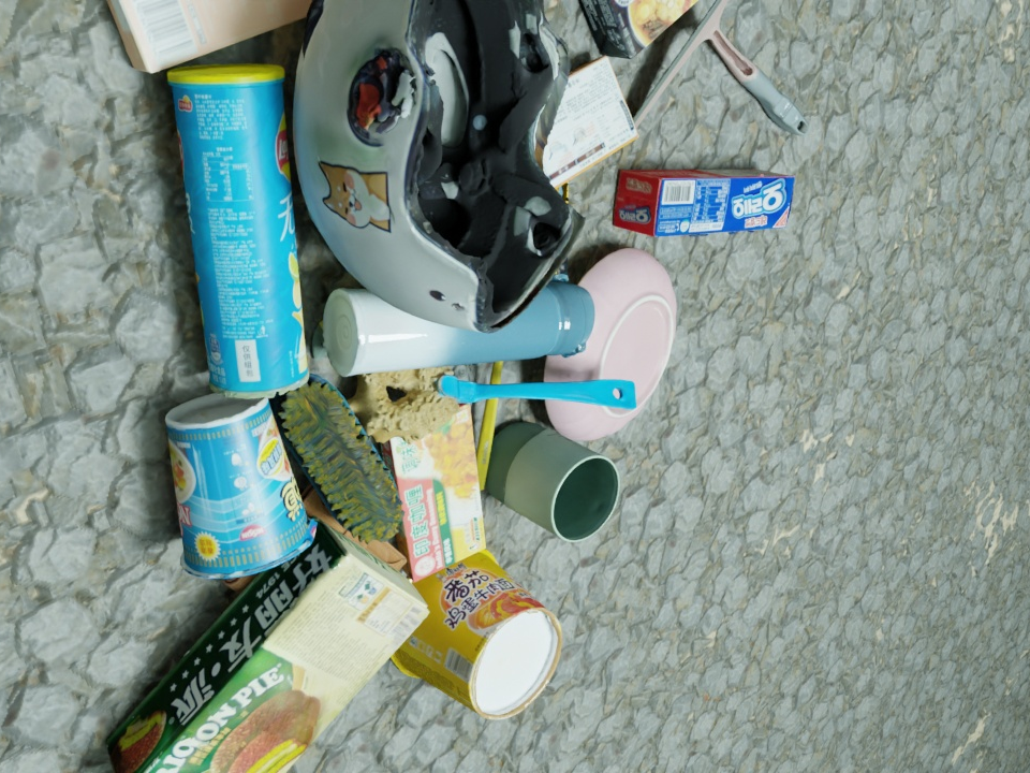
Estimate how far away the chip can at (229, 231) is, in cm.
65.2
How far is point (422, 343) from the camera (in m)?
0.730
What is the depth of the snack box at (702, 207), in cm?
95.8
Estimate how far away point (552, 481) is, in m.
0.860
